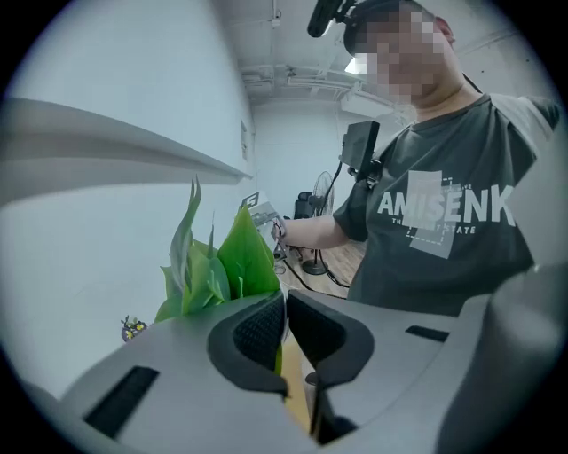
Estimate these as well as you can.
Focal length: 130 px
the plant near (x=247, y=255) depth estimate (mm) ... 104
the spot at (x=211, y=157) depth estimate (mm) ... 782
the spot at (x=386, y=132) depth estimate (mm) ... 2207
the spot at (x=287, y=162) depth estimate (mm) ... 2497
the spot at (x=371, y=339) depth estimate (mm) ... 40
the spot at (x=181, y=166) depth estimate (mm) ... 672
